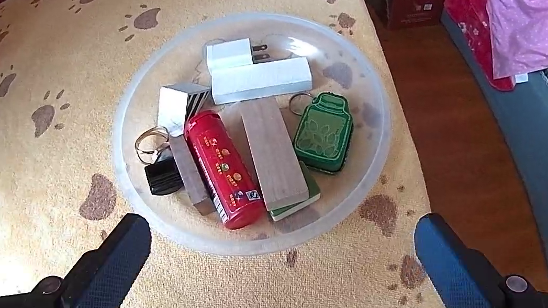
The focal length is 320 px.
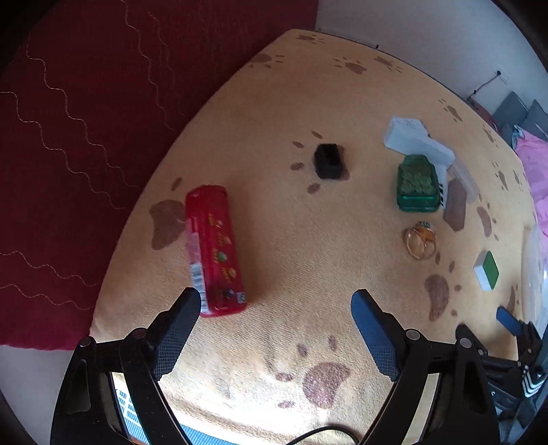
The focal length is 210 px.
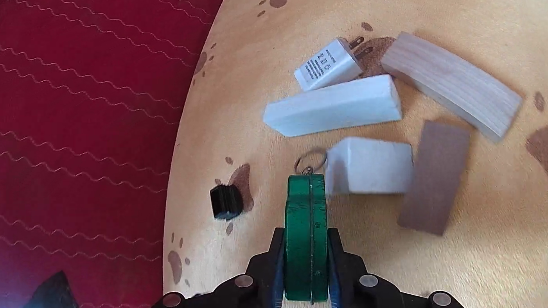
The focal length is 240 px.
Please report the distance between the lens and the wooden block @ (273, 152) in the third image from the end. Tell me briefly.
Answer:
The depth is 0.227m.
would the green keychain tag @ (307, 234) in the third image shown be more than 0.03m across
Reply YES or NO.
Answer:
NO
